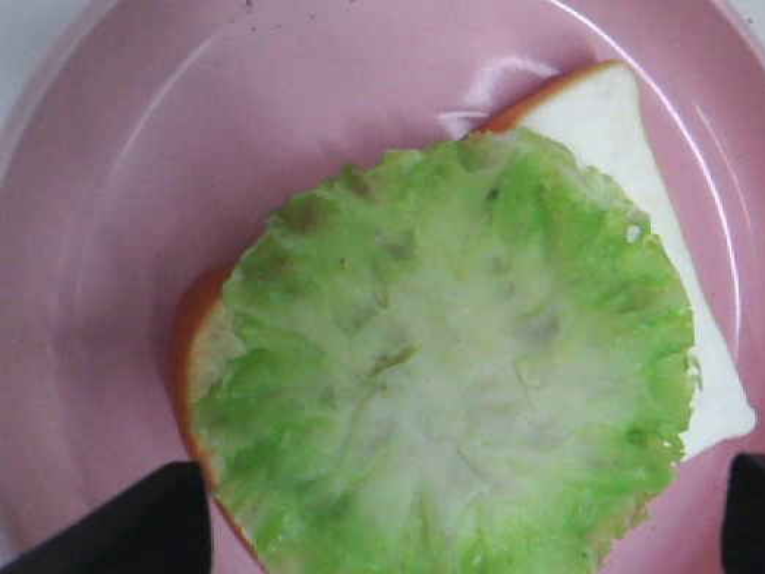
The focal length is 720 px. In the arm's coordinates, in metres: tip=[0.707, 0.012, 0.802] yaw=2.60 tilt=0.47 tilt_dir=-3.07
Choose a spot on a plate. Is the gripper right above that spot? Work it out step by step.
Plate: at (183, 116)
Going straight down, the gripper lands at: (393, 448)
Error right in the picture ≈ -0.040 m
Error up in the picture ≈ 0.069 m
Picture right, in the arm's axes = (cos(yaw), sin(yaw)) = (cos(2.60), sin(2.60)) = (-0.857, 0.516)
Picture up, in the arm's axes = (-sin(yaw), cos(yaw)) = (-0.516, -0.857)
Move = error right × picture right + error up × picture up = -0.040 × (-0.857, 0.516) + 0.069 × (-0.516, -0.857) = (-0.001, -0.080) m
Target = tip + move = (0.707, 0.012) + (-0.001, -0.080) = (0.706, -0.068) m
Length of the move = √((-0.001)² + (-0.080)²) = 0.080 m
Lined up (within 0.02 m)? 0.080 ≥ 0.02, so no
